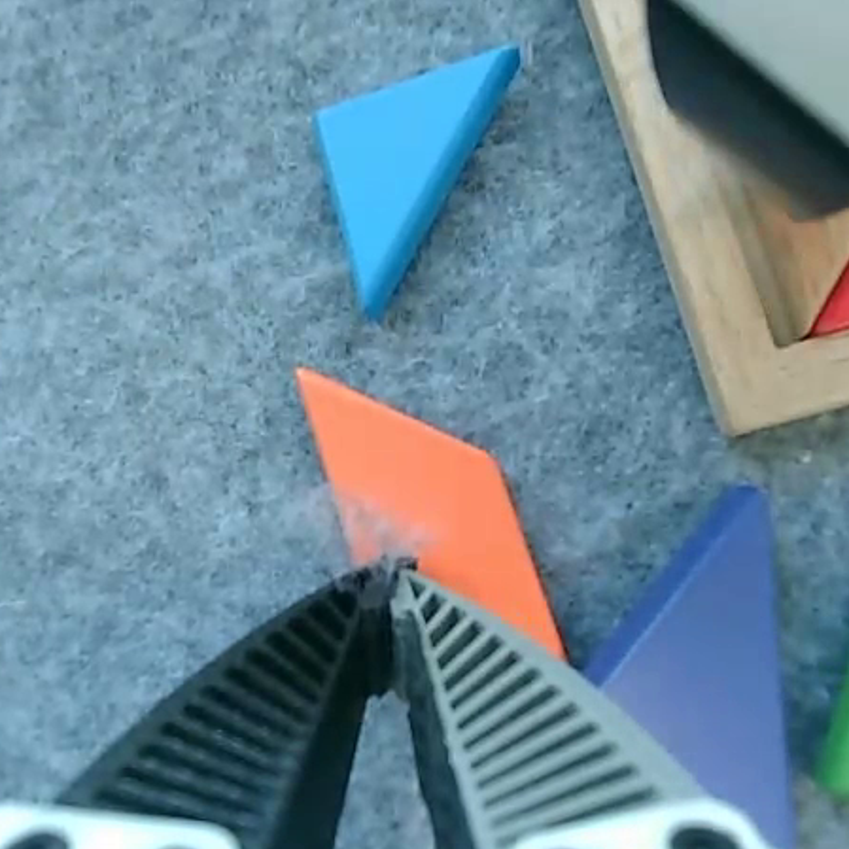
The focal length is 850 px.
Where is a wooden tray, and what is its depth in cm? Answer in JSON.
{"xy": [710, 297], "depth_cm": 12.4}
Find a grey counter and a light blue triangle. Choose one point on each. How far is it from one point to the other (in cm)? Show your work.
Grey counter: pixel (46, 377), depth ≈ 14.9 cm
Light blue triangle: pixel (401, 155), depth ≈ 13.3 cm
Gap across the image ≈ 7.1 cm
Depth gap = 14.9 − 13.3 = 1.6 cm
Distance = √(gap across the image² + depth gap²) = √(7.1² + 1.6²) = 7.3 cm
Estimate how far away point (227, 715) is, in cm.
9.3
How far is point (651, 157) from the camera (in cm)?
12.7
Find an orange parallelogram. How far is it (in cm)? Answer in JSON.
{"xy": [430, 503], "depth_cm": 12.7}
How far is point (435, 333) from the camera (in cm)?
13.9
